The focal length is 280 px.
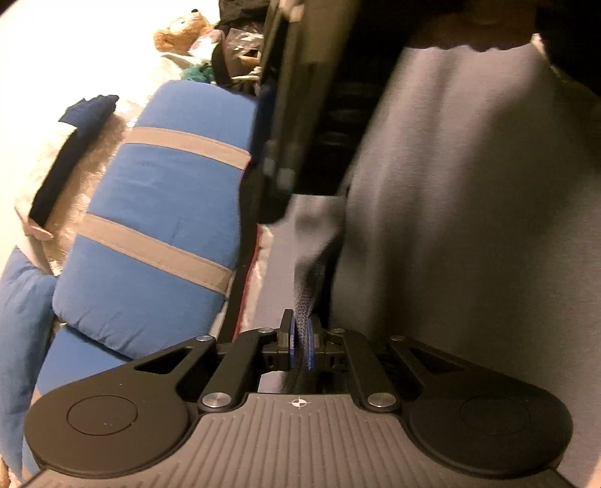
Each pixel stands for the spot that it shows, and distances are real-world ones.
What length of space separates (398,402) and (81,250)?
0.522 meters

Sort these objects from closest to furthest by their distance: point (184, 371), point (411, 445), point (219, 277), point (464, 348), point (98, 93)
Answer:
point (411, 445) → point (184, 371) → point (464, 348) → point (219, 277) → point (98, 93)

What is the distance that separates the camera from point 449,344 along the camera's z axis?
0.097 metres

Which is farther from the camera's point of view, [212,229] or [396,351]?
[212,229]

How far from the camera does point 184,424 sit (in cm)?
4.7

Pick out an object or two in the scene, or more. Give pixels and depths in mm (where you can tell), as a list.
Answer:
- teddy bear (180, 31): 620 mm
- grey garment (470, 225)

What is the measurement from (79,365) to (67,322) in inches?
3.53

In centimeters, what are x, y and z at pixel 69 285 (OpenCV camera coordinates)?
(-40.3, 6.2, 36.6)

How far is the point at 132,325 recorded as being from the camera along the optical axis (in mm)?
373

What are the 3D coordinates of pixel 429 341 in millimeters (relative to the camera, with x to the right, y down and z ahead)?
(55, 38, 104)

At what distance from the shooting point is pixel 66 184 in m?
0.454

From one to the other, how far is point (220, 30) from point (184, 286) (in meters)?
0.573

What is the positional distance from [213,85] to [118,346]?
0.547 meters

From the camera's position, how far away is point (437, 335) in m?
0.101

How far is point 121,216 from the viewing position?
0.404 m

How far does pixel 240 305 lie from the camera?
0.349m

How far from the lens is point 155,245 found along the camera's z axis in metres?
0.407

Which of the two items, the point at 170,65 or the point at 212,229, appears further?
the point at 170,65
